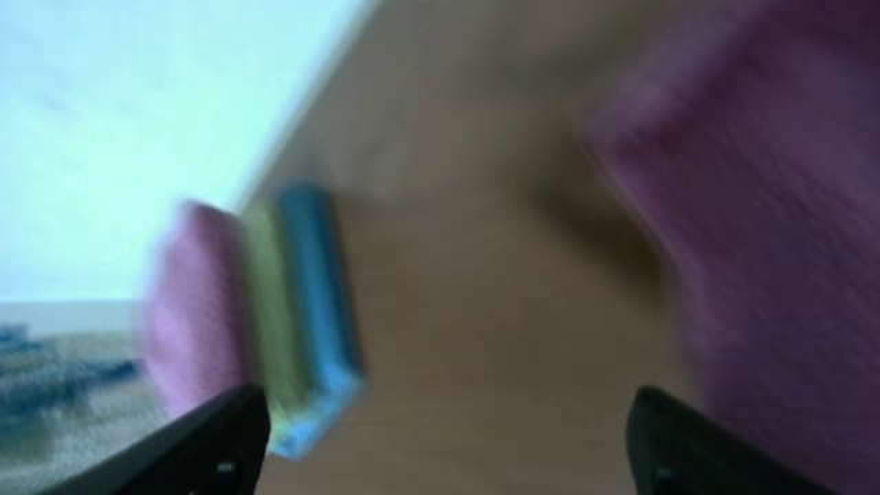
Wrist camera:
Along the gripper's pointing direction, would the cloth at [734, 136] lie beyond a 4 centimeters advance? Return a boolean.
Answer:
false
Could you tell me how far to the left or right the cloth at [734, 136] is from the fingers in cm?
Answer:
right: 6.4 centimeters
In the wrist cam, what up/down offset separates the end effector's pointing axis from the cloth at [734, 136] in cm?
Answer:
up: 5.2 centimeters
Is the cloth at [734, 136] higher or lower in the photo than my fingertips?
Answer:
higher
